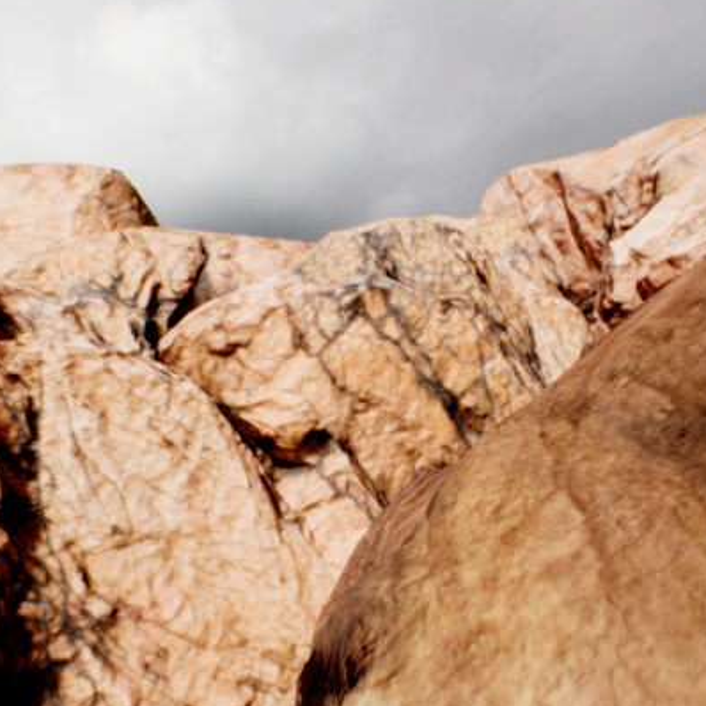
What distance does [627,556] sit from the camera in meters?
2.42

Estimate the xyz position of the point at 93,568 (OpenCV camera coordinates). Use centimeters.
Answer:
(-950, 806, 2153)

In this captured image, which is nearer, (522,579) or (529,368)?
(522,579)

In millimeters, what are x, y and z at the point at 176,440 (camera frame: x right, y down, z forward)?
(-7881, 4107, 26555)

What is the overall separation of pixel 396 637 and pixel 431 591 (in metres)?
0.29

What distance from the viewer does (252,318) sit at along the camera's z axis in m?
31.6

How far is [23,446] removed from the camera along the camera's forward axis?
22672 mm

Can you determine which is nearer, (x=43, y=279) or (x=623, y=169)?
(x=43, y=279)

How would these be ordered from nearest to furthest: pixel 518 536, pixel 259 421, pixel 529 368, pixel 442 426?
pixel 518 536 → pixel 259 421 → pixel 442 426 → pixel 529 368

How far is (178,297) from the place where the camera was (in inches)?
1289

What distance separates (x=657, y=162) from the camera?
35.8 meters

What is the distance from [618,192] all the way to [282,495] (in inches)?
1192

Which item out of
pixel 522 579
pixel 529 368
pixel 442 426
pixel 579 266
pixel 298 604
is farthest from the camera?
pixel 579 266

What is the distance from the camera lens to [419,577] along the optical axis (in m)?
2.92

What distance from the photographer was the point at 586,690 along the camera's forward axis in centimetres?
198

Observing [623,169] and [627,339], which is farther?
[623,169]

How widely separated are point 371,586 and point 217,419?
86.6 feet

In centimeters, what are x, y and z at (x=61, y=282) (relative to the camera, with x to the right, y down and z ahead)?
(-1439, -331, 3065)

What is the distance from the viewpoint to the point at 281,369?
30542 millimetres

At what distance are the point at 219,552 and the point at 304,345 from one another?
454 inches

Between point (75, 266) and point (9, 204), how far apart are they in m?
33.4

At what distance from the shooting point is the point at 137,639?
20.7 meters

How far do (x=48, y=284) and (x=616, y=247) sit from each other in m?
30.5
